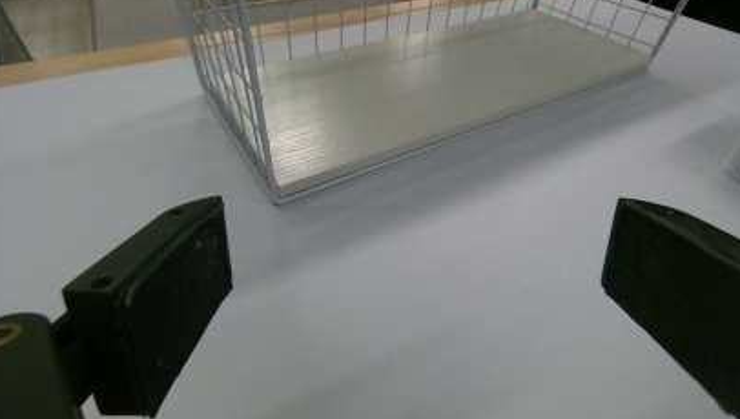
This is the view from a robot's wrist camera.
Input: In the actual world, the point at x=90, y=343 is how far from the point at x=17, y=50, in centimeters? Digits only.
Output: 189.2
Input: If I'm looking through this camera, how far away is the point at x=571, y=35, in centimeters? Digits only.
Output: 41.6
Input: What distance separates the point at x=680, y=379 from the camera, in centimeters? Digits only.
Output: 17.5
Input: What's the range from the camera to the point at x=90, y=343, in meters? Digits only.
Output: 0.061
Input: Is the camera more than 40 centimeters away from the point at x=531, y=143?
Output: no
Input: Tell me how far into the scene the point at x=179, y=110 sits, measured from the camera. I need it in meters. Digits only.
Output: 0.317
